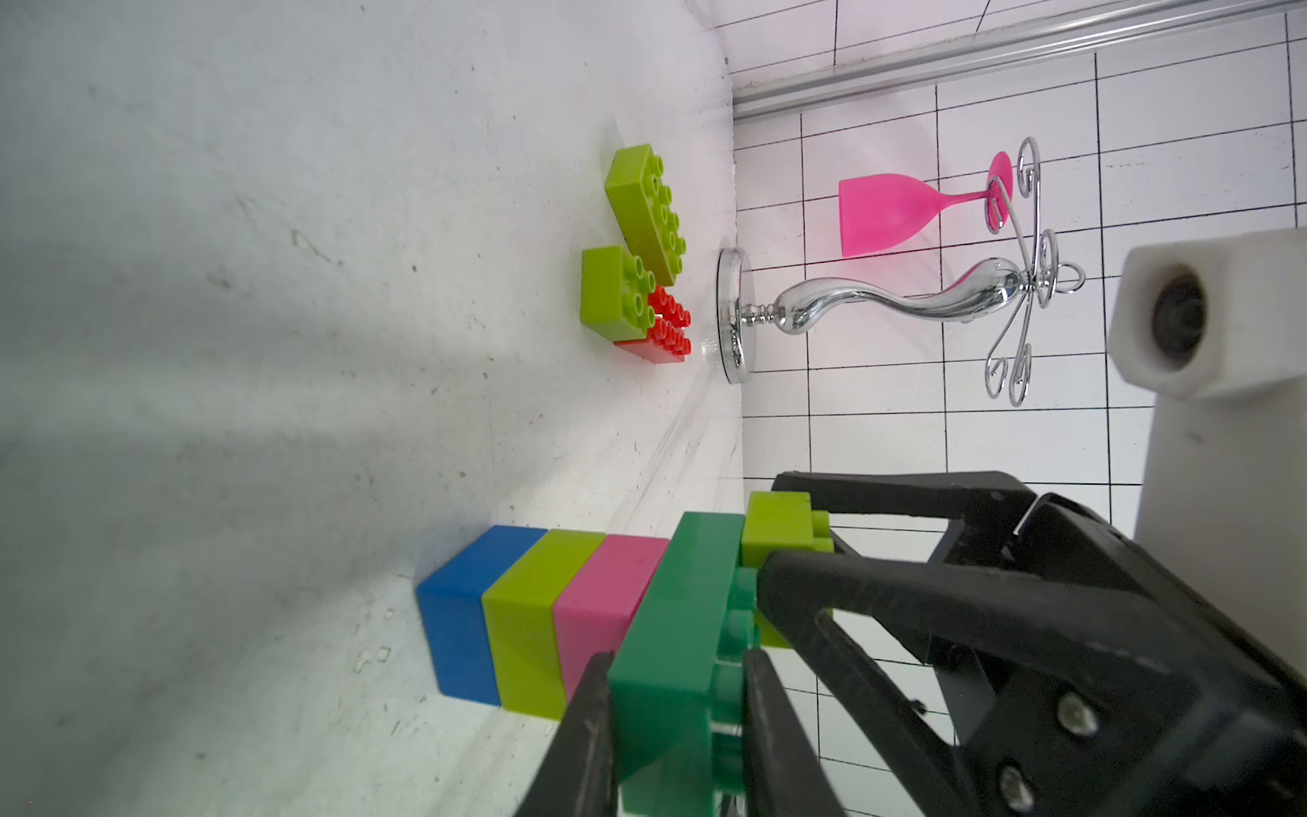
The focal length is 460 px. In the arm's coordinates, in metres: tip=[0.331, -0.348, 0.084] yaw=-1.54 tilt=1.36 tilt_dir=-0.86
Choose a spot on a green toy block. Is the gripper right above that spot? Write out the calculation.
Green toy block: pixel (519, 600)
Spot straight below the gripper: (498, 653)
Error right in the image ≈ 0.000 m
Error up in the image ≈ 0.011 m
Image right, in the arm's axes = (cos(yaw), sin(yaw)) = (cos(-1.54), sin(-1.54)) = (0.031, -1.000)
Image up, in the arm's axes = (-sin(yaw), cos(yaw)) = (1.000, 0.031)
Move = error right × image right + error up × image up = 0.000 × (0.031, -1.000) + 0.011 × (1.000, 0.031) = (0.011, 0.000) m
Target = tip + move = (0.331, -0.348) + (0.011, 0.000) = (0.342, -0.348) m
Distance to move = √(0.011² + 0.000²) = 0.011 m
Lined up (within 0.02 m)? 0.011 < 0.02, so yes
